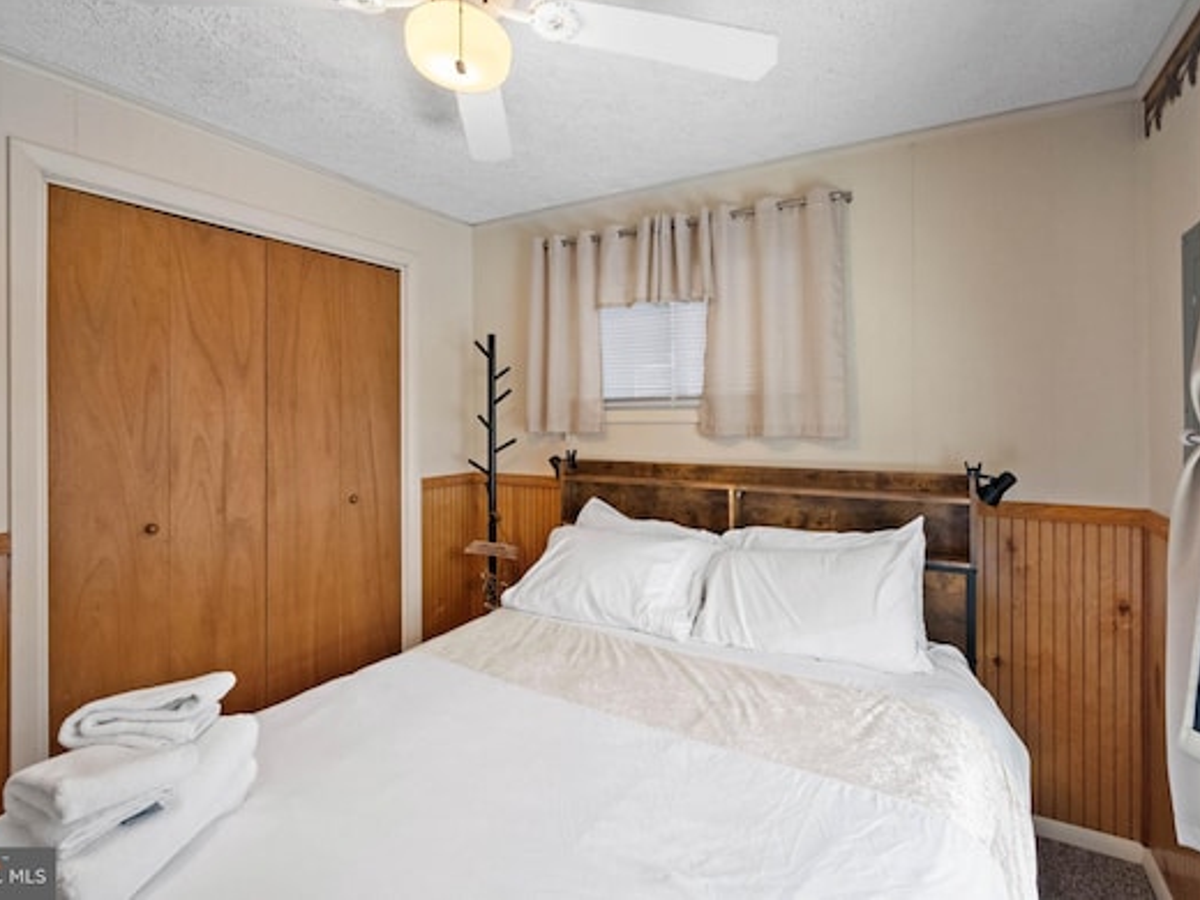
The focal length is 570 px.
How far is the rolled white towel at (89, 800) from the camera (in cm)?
96.3
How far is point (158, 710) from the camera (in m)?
1.153
